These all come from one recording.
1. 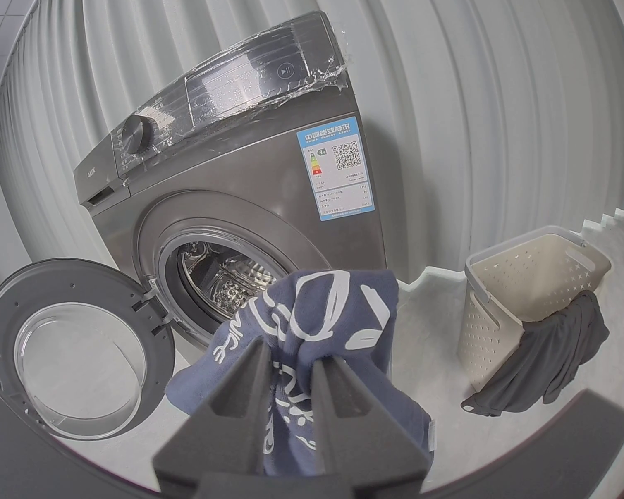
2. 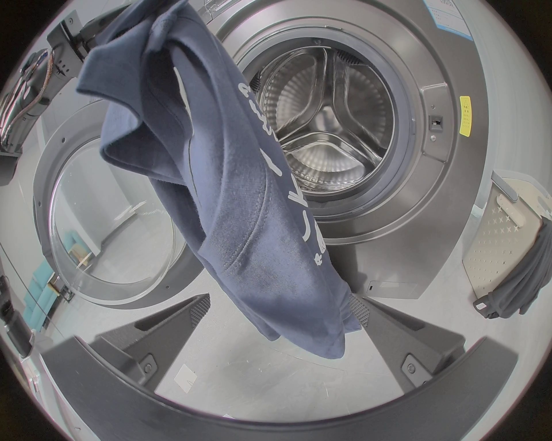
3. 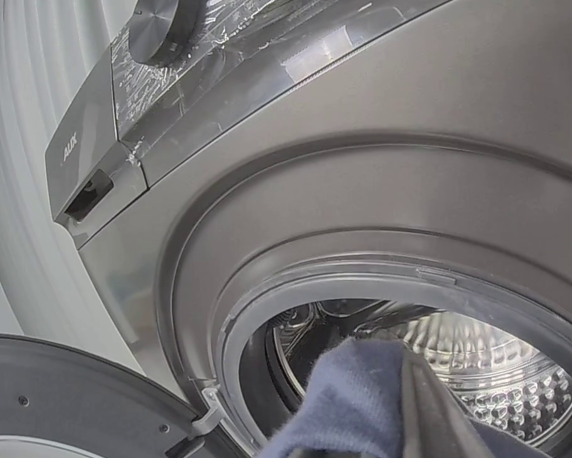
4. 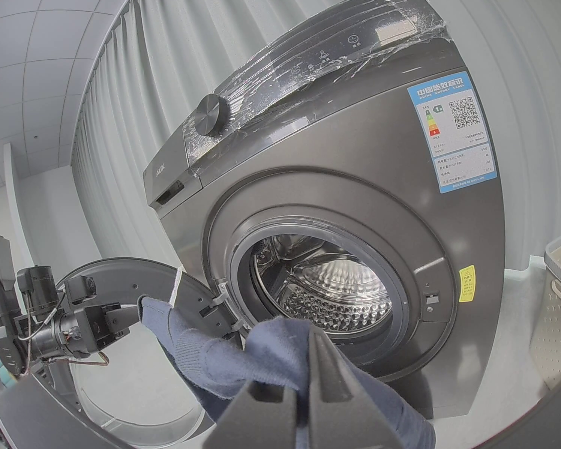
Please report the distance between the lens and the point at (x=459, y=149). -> ~135 mm
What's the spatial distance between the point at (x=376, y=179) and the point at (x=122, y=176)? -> ~1916 mm
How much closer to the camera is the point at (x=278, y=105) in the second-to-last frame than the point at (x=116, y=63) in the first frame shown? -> 339 mm
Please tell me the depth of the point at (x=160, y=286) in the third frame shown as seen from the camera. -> ~289 mm
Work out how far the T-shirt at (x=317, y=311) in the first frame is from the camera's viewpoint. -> ~80 mm
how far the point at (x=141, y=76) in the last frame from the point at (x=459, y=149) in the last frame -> ~1642 mm
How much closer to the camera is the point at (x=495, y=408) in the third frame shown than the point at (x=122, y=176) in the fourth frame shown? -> 1020 mm
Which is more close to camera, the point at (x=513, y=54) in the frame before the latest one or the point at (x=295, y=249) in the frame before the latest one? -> The point at (x=513, y=54) in the frame before the latest one
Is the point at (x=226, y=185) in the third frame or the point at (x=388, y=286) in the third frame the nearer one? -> The point at (x=388, y=286) in the third frame
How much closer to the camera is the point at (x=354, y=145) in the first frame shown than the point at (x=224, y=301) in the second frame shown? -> 313 mm
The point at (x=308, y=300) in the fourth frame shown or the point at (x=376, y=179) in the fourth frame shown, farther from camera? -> The point at (x=308, y=300) in the fourth frame shown
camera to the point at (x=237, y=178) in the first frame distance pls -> ~253 mm
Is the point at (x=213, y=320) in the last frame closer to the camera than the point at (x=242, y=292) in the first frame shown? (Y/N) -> Y
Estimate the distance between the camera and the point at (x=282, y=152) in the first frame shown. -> ~229 mm
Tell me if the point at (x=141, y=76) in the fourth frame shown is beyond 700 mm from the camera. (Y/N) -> Y
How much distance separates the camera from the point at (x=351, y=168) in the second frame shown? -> ~463 mm
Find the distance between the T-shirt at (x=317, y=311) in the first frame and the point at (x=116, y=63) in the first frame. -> ~1288 mm
